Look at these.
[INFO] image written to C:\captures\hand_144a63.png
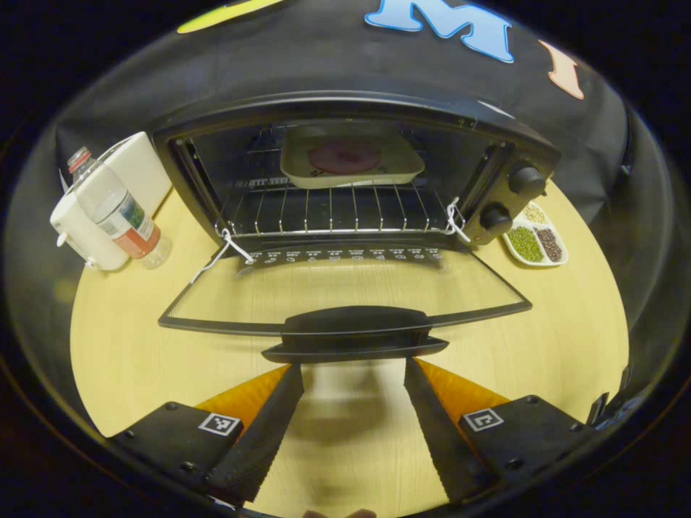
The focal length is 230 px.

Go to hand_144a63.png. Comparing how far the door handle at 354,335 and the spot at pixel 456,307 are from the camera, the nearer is the door handle at 354,335.
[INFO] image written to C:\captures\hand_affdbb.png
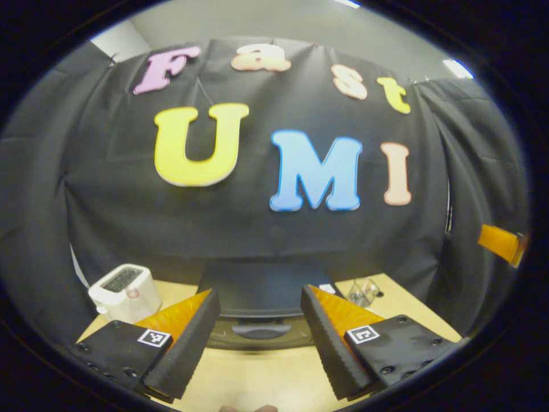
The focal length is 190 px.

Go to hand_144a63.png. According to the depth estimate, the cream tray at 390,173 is 10 inches from the camera.
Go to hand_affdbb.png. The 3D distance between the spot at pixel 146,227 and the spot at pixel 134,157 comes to 13 inches.
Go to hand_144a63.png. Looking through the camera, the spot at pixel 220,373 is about 8 inches away.
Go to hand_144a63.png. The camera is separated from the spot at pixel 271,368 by 8 inches.
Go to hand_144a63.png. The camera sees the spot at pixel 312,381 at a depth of 8 inches.
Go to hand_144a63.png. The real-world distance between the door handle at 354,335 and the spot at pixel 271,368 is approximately 5 inches.
